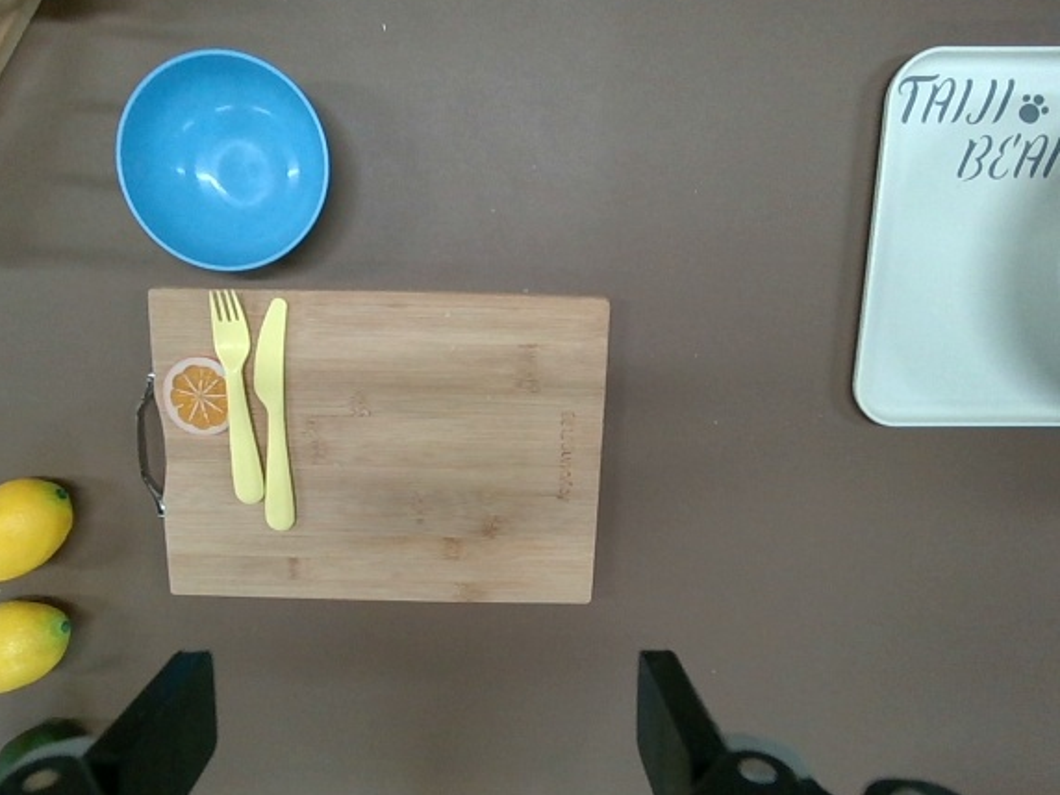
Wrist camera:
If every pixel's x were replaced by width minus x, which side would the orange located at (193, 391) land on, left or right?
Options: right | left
right

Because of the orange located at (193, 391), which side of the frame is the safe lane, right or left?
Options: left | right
right

